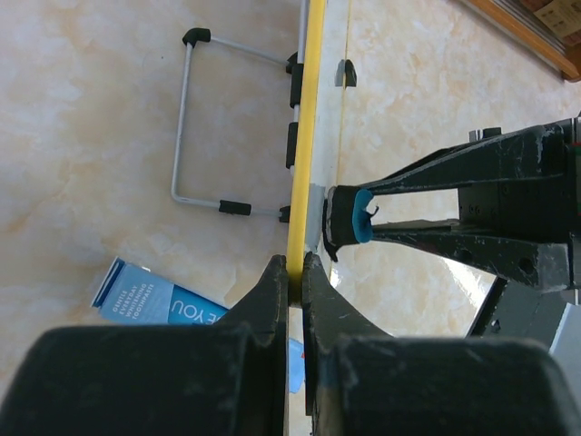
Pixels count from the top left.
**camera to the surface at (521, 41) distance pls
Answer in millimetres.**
It's about 554 millimetres away.

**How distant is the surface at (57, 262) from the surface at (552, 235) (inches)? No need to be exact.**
I get 11 inches.

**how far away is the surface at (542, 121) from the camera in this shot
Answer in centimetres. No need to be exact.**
I'd estimate 57 centimetres.

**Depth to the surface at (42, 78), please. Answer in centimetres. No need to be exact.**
That's 25 centimetres.

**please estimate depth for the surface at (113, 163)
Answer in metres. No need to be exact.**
Estimated at 0.27 metres.

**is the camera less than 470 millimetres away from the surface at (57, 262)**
Yep

